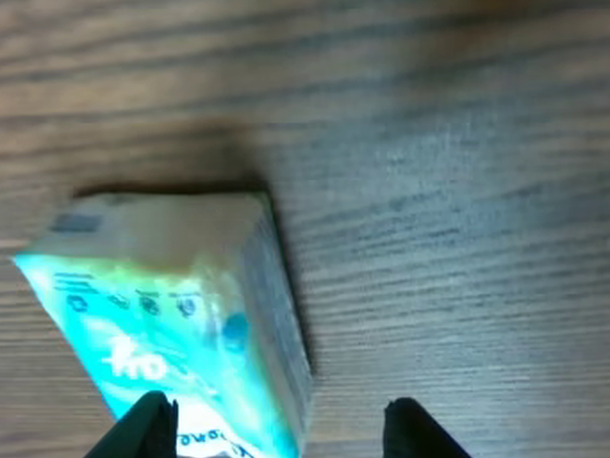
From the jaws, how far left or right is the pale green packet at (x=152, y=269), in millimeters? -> 28 millimeters left
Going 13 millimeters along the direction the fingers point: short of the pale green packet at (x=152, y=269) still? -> yes
